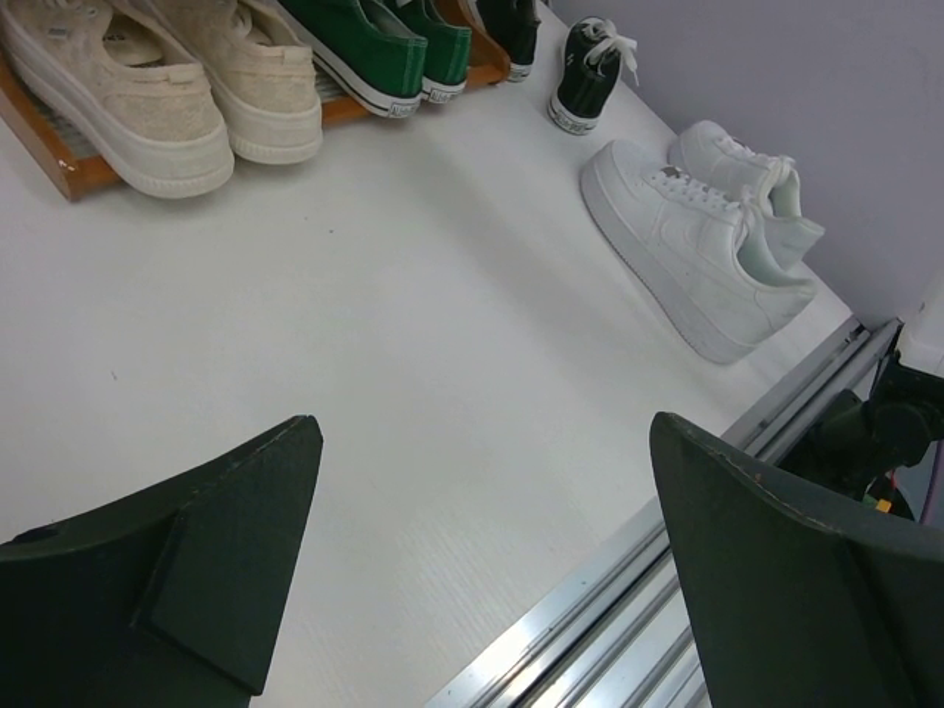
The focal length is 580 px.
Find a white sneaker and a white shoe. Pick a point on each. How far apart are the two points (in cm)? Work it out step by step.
White sneaker: at (693, 244), depth ≈ 54.7 cm
White shoe: at (99, 62), depth ≈ 36.6 cm
Offset in the image plane ≈ 45.6 cm
Depth offset = 54.7 − 36.6 = 18.1 cm
Distance = √(offset in the image plane² + depth offset²) = √(45.6² + 18.1²) = 49.1 cm
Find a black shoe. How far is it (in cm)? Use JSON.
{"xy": [595, 50], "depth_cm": 69.2}
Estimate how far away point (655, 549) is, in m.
0.440
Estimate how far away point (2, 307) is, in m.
0.360
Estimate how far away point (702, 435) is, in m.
0.123
